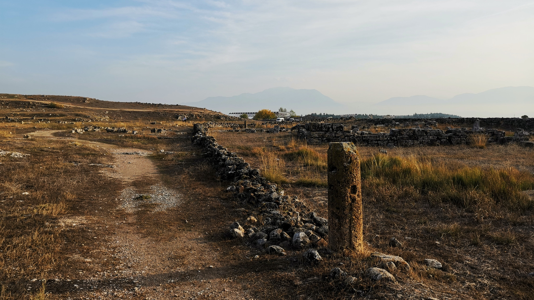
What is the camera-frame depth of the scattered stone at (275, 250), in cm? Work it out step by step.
Edges: (266, 250), (286, 253)
Real size across the line of sight: about 30.9 cm
Size in pixels = sqrt((286 - 266)^2 + (253 - 250)^2) = 20 px
Focal length: about 310 px
Distance from the camera = focal length * real size / size in pixels = 310 * 30.9 / 20 = 478.9 cm
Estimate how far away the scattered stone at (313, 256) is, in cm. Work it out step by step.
Edges: (303, 257), (321, 257)
Real size across the line of sight: about 24.9 cm
Size in pixels = 321 - 303 = 18 px
Distance from the camera = focal length * real size / size in pixels = 310 * 24.9 / 18 = 428.8 cm
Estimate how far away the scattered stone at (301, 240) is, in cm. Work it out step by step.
Edges: (292, 240), (309, 240)
Real size across the line of sight: about 26.5 cm
Size in pixels = 309 - 292 = 17 px
Distance from the camera = focal length * real size / size in pixels = 310 * 26.5 / 17 = 483.2 cm
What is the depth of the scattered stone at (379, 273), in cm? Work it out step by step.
Edges: (365, 274), (394, 277)
Real size across the line of sight: about 31.8 cm
Size in pixels = sqrt((394 - 365)^2 + (277 - 274)^2) = 29 px
Distance from the camera = focal length * real size / size in pixels = 310 * 31.8 / 29 = 339.9 cm
